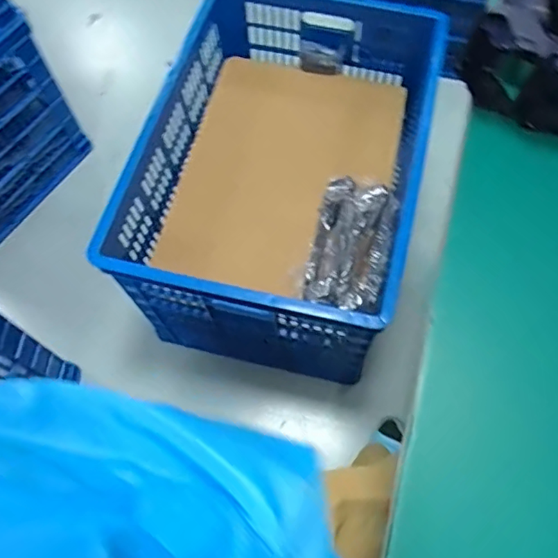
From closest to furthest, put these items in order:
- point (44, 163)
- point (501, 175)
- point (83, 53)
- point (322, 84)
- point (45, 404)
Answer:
point (45, 404) → point (501, 175) → point (322, 84) → point (44, 163) → point (83, 53)

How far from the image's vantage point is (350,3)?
1.033 meters

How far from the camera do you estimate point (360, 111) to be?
1083 millimetres

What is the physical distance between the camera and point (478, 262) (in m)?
0.453

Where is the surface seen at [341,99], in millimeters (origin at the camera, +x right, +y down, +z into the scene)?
(128, -367, 1072)

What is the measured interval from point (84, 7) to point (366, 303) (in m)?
1.154

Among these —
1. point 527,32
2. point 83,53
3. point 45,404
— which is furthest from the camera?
point 83,53

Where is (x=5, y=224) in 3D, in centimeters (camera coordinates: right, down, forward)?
(-65.4, -13.1, 130.1)

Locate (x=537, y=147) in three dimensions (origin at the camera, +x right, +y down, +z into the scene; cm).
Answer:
(23.4, -11.9, 46.4)

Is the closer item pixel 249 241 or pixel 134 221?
pixel 134 221

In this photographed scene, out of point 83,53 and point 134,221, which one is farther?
point 83,53

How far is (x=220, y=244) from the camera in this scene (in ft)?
3.777

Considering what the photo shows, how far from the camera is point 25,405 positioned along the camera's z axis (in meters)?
0.216

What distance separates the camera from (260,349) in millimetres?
1065

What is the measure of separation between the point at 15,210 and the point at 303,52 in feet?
2.555

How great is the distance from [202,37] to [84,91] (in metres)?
0.614

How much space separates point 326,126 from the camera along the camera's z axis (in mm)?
1093

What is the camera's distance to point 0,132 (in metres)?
1.150

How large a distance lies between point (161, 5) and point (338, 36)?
781 mm

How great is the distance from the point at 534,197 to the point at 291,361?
2.378 ft

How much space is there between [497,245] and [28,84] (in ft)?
3.575

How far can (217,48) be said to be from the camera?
1096mm

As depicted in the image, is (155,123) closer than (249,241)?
Yes
